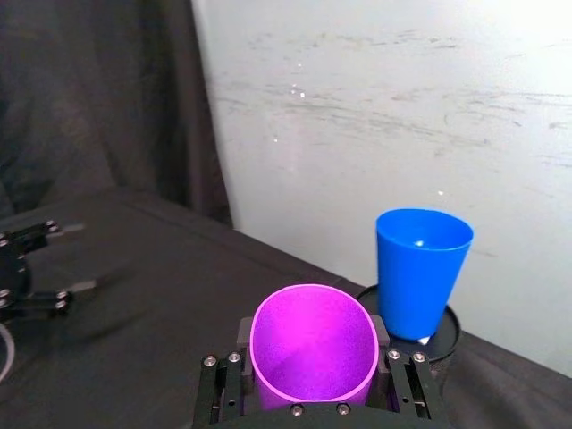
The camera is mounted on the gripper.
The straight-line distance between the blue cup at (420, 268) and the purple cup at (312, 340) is 0.092m.
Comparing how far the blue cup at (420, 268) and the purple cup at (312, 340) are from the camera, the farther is the blue cup.
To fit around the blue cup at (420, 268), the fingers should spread 0.052m.
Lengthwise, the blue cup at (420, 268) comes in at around 0.094m.
